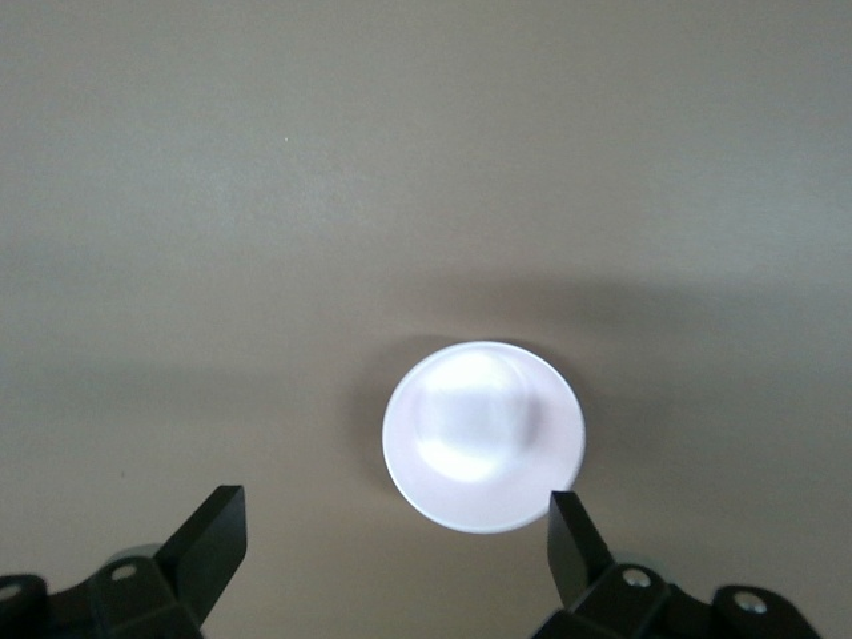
Q1. Tell me the sideways distance I'd have to cover to line up with the pink bowl at (x=482, y=434). Tell me briefly.
A1. From here, 4.6 cm to the right.

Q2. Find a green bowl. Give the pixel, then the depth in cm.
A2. I don't see the green bowl anywhere in the frame.

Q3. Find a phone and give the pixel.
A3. I'd need a view that shows the phone, and this one doesn't.

